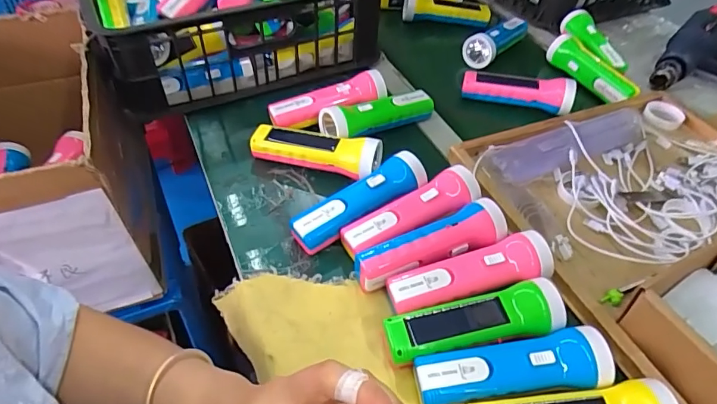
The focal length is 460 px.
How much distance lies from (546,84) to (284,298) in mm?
494

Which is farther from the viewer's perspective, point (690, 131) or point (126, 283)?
point (690, 131)

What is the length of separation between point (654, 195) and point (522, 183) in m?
0.161

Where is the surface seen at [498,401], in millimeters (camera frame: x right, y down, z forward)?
(114, 163, 377)

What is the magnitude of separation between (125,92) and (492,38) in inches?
22.63

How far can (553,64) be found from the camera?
0.786 meters

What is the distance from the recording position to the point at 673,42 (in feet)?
2.589

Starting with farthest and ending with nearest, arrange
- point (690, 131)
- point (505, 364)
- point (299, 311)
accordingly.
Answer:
point (690, 131), point (299, 311), point (505, 364)

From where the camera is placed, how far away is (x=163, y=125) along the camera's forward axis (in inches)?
54.48

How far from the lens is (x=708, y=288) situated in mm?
453

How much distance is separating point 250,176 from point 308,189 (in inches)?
3.06

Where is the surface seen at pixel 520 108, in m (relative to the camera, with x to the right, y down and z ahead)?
(0.248, -0.142, 0.703)

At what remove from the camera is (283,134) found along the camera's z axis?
59.2cm

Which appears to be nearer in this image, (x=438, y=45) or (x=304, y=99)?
(x=304, y=99)

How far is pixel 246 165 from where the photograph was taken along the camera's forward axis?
23.14 inches

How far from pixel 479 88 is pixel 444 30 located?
25.4 centimetres

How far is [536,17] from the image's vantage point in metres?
0.861

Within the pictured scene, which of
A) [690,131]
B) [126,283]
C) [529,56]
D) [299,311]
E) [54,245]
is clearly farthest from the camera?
[529,56]

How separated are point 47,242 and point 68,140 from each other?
0.223m

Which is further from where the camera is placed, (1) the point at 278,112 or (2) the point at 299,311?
(1) the point at 278,112

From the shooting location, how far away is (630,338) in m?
0.428

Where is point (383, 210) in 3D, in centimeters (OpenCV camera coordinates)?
(2.8, 0.9, 50.4)

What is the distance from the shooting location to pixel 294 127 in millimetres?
621
